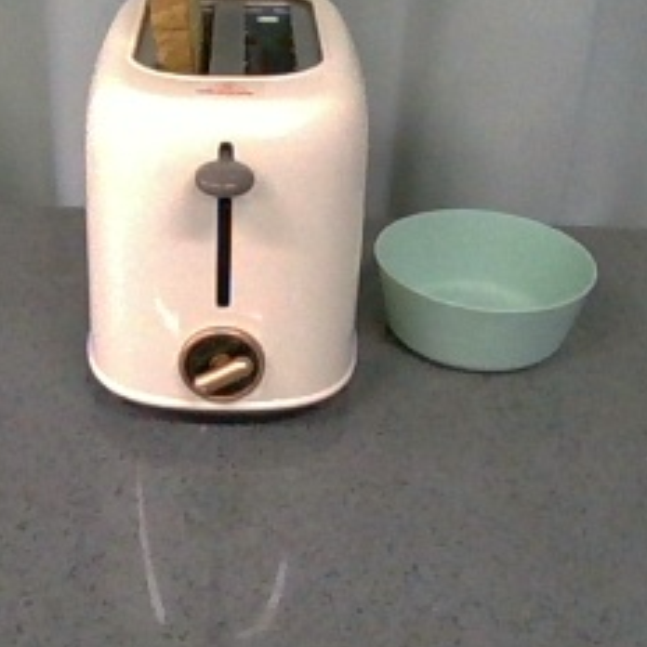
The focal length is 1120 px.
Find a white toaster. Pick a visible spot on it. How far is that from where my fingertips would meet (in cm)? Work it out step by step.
Where the fingertips would meet: pixel (314, 601), depth: about 10.2 cm
White toaster: pixel (227, 171), depth: about 44.8 cm
Forward = object depth - fingertip depth = 44.8 - 10.2 = 34.6 cm
Right of the fingertips: about -0.5 cm
Down from the fingertips: about -10.0 cm
Total distance = sqrt(forward^2 + right^2 + down^2) = sqrt(34.6^2 + (-0.5)^2 + (-10.0)^2) = 36.0 cm
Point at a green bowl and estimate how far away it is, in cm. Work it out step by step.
Location: (486, 280)
Edge pixels: (386, 290), (589, 290)
Apparent size = 589 - 386 = 203 px
True size: about 11.4 cm
Depth = focal length * true size / apparent size = 1120 * 11.4 / 203 = 62.9 cm
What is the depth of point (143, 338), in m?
0.513
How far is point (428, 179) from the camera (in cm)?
75.0
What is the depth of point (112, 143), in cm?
47.2
